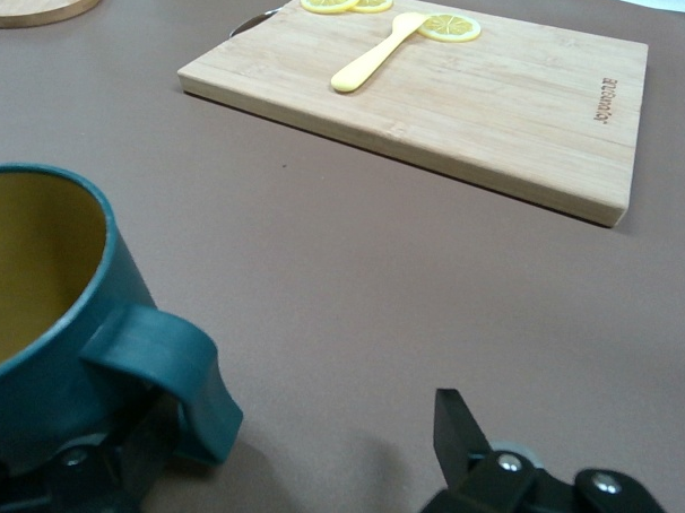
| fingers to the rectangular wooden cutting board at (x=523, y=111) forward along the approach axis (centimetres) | 15.6 |
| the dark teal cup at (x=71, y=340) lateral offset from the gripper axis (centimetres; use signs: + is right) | -4.6 |
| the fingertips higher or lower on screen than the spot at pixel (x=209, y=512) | higher |
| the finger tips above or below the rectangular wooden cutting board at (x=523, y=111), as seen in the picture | below |
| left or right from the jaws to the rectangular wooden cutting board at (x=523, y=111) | right |
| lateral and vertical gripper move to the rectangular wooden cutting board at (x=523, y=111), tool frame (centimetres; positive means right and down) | (14.3, -14.5) |
